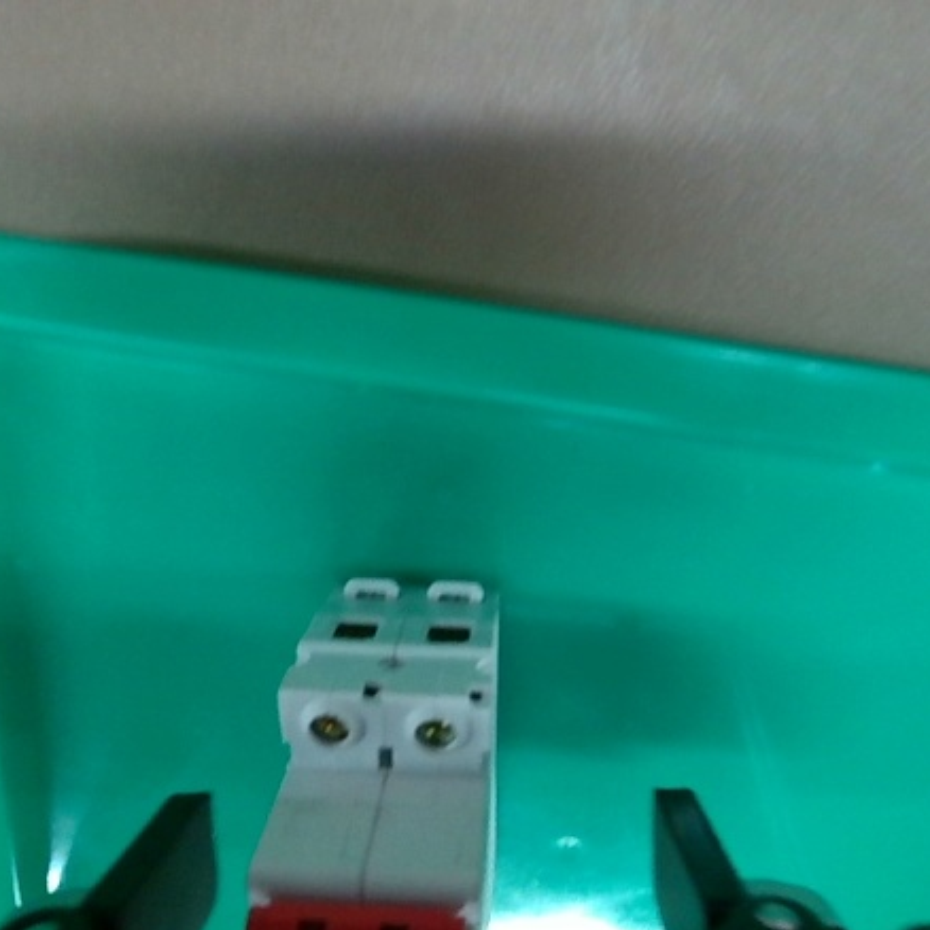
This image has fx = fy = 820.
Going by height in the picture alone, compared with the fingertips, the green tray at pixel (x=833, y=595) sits higher.
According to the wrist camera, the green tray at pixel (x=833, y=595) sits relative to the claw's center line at 4.1 cm up.
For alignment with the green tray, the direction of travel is right.
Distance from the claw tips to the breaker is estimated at 3.9 cm.
